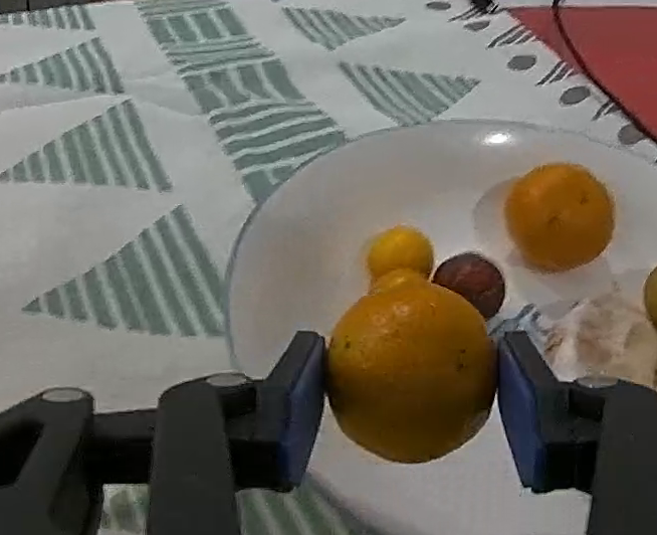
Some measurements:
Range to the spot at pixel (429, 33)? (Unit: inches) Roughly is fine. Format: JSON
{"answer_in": 17}

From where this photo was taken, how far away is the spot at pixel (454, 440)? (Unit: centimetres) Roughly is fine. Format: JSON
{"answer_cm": 14}

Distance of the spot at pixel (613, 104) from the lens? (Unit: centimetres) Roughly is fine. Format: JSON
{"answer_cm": 37}

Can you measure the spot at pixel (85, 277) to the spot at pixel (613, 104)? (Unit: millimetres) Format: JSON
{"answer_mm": 274}

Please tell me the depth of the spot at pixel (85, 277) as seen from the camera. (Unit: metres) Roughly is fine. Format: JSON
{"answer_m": 0.26}

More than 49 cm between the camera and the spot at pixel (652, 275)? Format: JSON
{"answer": false}

